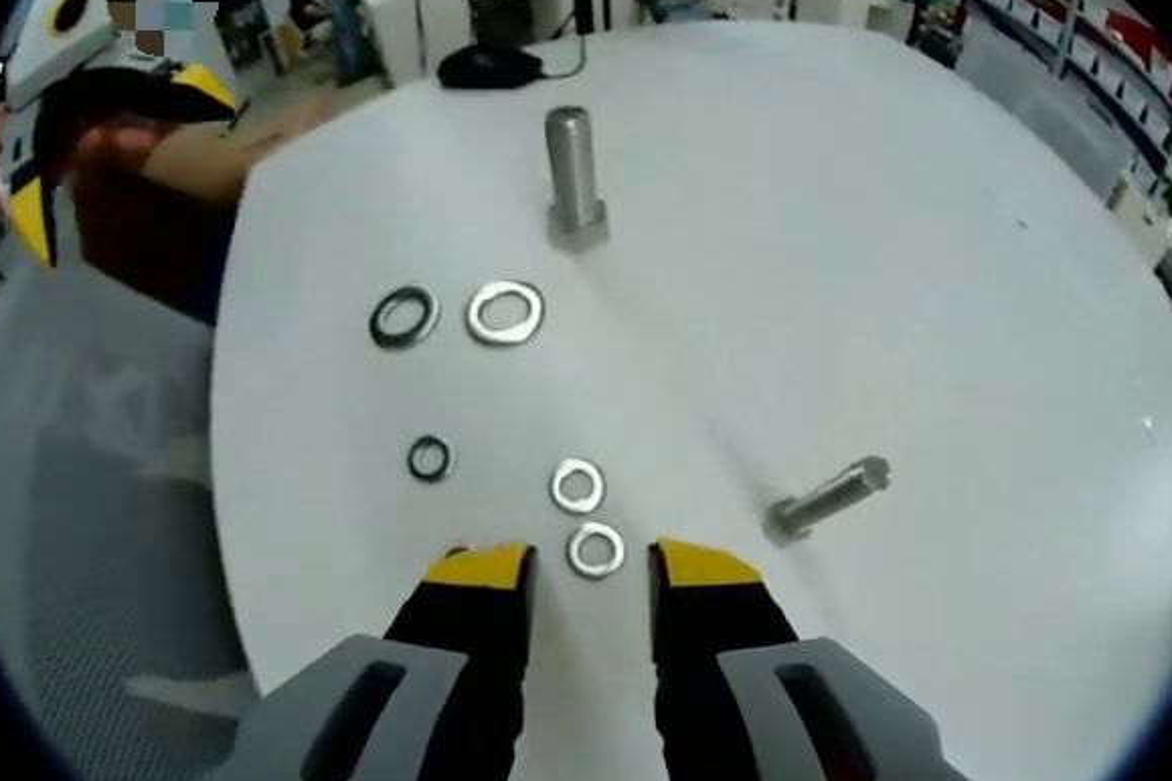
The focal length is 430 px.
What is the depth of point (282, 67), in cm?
321.6
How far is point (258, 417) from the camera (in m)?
0.168
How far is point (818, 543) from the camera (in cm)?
12.1
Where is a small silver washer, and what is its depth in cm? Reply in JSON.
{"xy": [511, 336], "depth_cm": 17.7}
